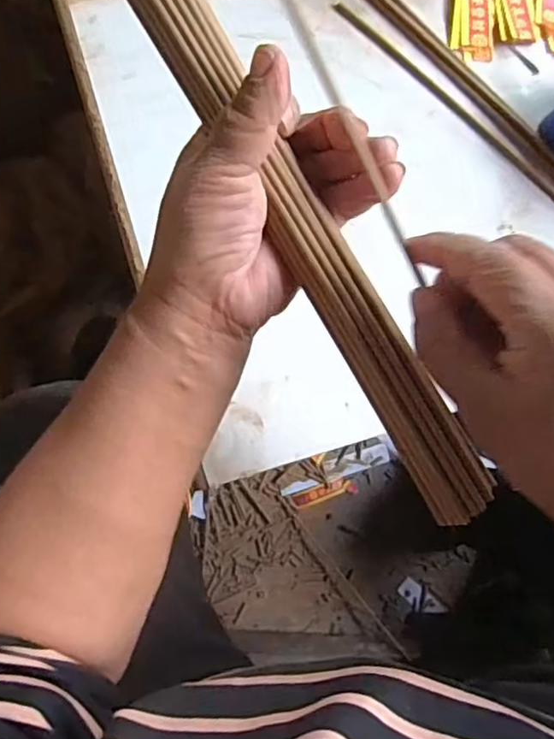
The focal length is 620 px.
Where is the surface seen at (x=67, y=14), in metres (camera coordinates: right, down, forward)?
(-0.135, -0.227, 0.385)

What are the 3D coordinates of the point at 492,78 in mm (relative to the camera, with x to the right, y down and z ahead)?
(144, -197, 428)

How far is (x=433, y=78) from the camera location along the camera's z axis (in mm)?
416

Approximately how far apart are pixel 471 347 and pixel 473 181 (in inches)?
8.96

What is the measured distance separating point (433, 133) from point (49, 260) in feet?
1.545

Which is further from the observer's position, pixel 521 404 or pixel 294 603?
pixel 294 603

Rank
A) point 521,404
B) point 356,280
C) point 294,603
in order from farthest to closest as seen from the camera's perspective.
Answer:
point 294,603
point 356,280
point 521,404

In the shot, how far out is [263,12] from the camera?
0.404 m

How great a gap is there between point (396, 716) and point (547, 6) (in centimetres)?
44.9

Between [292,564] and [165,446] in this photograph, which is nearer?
[165,446]

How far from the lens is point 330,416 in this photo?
1.234 feet

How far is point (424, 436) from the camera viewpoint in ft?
0.871

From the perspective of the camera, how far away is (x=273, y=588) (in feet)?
2.552

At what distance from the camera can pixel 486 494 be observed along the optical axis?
0.274 metres

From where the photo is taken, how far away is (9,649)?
252 mm

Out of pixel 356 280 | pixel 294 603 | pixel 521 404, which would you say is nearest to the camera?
pixel 521 404

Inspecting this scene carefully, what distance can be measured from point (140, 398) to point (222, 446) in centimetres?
11.0

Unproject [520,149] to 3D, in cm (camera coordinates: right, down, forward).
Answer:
(15.8, -14.4, 41.5)

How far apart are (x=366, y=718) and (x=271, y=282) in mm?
174

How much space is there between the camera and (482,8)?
16.77 inches

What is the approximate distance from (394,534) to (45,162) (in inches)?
24.34

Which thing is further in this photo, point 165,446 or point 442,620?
point 442,620

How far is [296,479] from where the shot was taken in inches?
31.40
